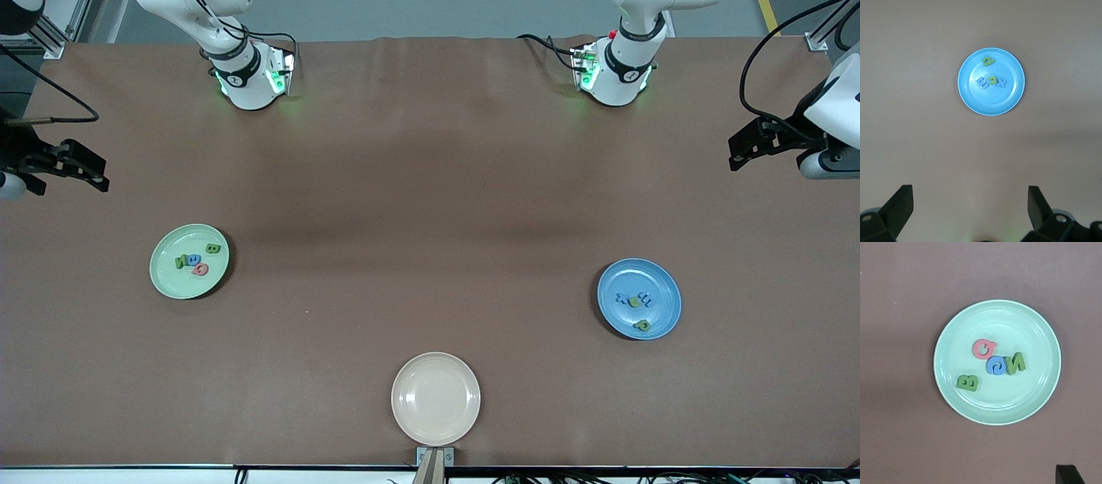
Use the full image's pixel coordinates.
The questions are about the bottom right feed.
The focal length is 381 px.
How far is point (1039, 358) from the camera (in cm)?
60.9
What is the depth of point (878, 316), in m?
0.595
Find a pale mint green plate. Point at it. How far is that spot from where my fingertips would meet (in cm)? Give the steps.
Where the fingertips would meet: pixel (944, 472), depth ≈ 16.4 cm
Pale mint green plate: pixel (996, 404), depth ≈ 61.5 cm
Ahead = object depth - fingertip depth = 61.5 - 16.4 = 45.1 cm
Right of the fingertips ≈ 5.5 cm
Down from the fingertips ≈ 5.3 cm
Distance = √(ahead² + right² + down²) = √(45.1² + 5.5² + 5.3²) = 45.7 cm
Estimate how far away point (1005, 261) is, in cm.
59.5
